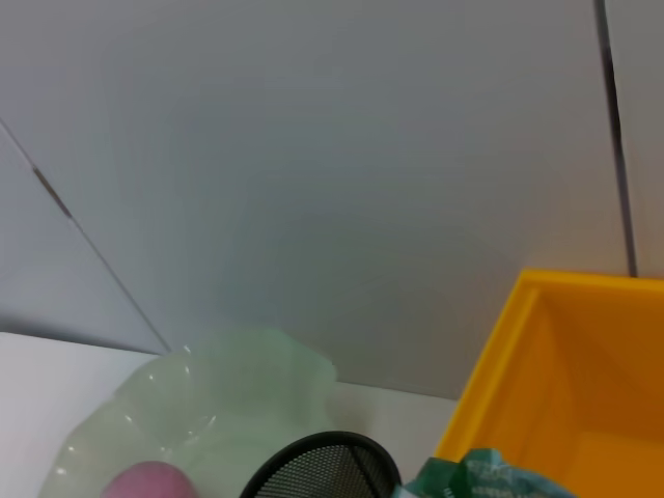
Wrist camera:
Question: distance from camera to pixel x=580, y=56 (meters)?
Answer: Roughly 0.24 meters.

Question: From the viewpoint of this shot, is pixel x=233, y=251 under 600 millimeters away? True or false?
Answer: true

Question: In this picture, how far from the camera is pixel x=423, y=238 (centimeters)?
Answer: Estimated at 34 centimeters.

